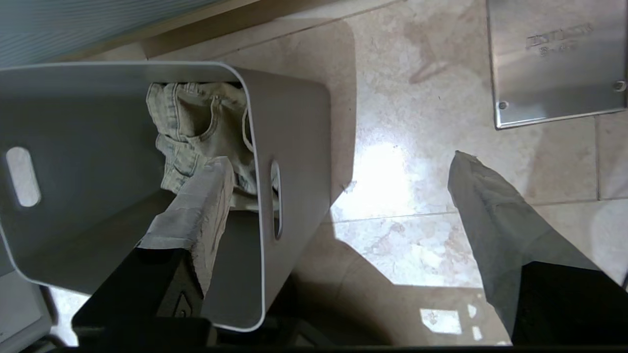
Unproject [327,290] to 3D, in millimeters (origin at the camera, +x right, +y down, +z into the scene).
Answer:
(26, 227, 636)

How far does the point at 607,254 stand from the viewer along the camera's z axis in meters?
0.469

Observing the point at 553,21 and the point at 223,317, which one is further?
the point at 553,21

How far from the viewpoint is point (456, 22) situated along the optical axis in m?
0.449

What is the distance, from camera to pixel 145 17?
41.4 cm

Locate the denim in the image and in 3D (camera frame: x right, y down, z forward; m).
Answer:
[191,122], at (-0.179, -0.081, 0.460)

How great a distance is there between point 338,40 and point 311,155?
20.7 centimetres

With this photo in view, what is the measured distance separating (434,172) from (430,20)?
0.754 ft

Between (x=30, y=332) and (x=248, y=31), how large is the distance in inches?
41.15

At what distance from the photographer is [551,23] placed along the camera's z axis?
16.39 inches

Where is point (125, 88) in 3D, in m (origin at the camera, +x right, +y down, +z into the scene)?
(-0.292, -0.138, 0.487)

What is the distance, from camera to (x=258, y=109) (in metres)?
0.263

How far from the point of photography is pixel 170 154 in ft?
1.879

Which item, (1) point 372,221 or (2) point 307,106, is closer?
(2) point 307,106

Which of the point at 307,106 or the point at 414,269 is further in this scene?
the point at 414,269

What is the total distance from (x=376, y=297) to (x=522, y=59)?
0.465 metres

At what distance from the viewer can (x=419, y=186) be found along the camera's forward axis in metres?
0.531

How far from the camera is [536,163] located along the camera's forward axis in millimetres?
465
